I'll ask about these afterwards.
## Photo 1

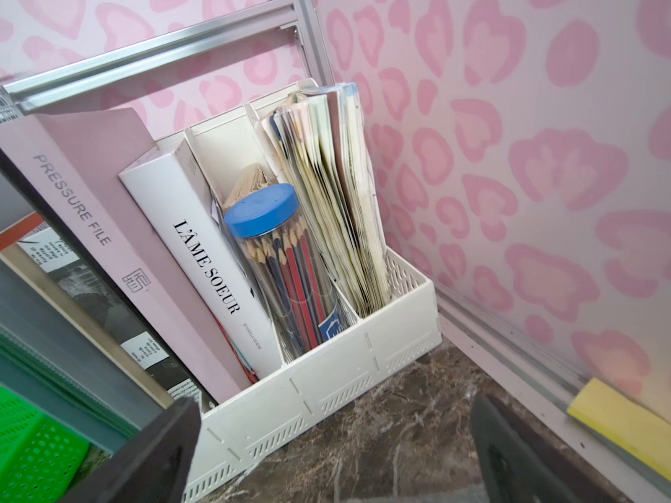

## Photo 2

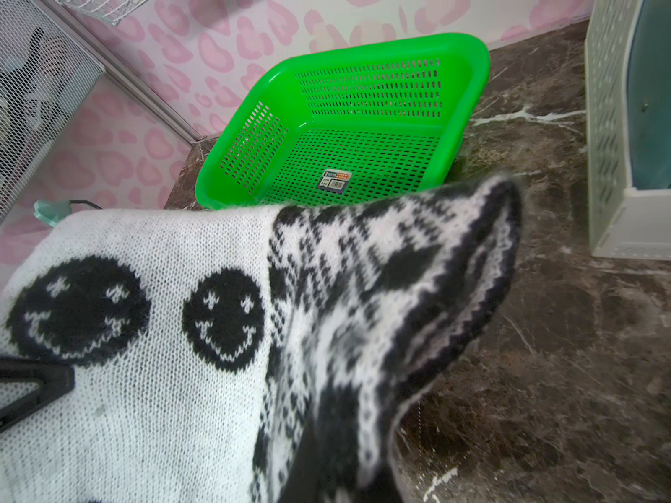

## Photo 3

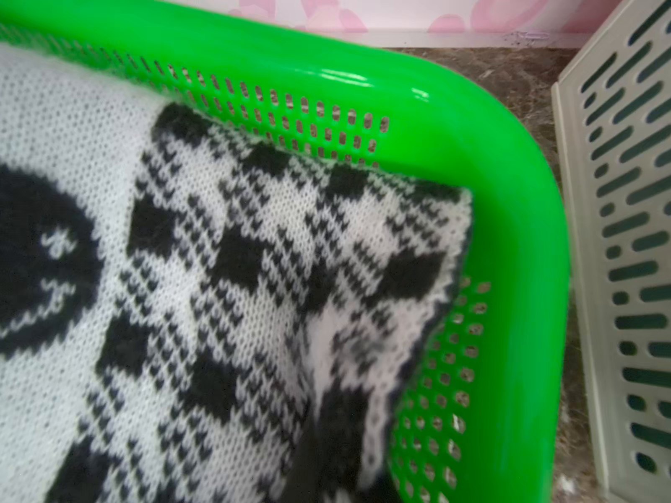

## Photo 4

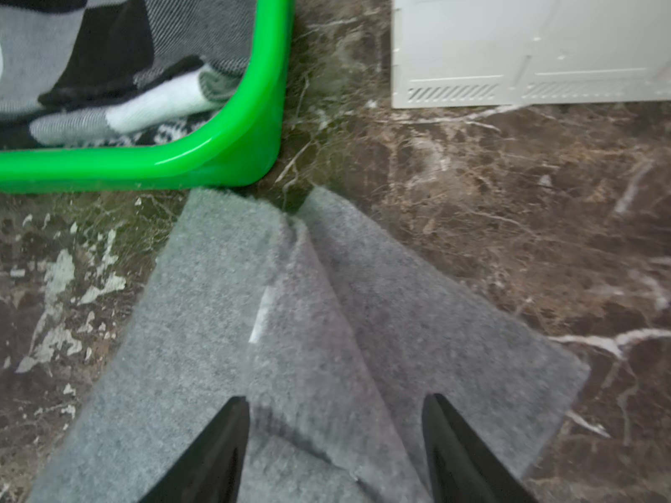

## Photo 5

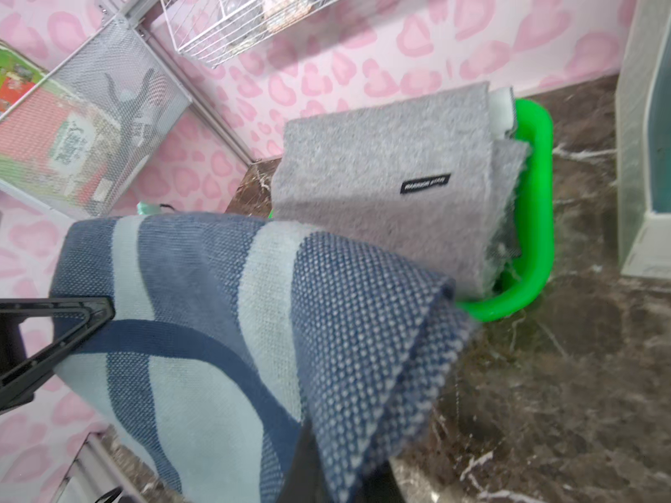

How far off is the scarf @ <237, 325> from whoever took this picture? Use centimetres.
Approximately 14.0 cm.
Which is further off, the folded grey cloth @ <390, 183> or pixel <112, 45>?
pixel <112, 45>
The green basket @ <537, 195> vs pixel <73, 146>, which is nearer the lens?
The green basket @ <537, 195> is nearer the lens.
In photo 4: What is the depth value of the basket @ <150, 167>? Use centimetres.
Maybe 14.1 cm.
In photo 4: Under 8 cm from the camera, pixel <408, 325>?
No
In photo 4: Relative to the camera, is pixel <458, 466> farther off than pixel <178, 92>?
No
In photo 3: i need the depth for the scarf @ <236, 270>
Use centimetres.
Approximately 12.1 cm.
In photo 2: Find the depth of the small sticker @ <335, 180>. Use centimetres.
Depth: 43.3 cm.
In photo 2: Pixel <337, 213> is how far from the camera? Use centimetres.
14.8 cm, roughly.
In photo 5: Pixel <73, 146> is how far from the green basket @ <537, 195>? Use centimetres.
Around 71.0 cm, point to point.
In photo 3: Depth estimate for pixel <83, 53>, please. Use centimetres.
Estimated at 12.6 cm.
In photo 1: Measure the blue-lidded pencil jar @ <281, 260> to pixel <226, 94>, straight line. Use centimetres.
Just about 34.9 cm.
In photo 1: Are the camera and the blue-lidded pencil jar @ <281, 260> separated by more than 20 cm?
Yes
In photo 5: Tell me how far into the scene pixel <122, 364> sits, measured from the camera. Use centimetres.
That's 20.2 cm.
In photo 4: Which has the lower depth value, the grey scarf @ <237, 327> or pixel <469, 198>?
the grey scarf @ <237, 327>
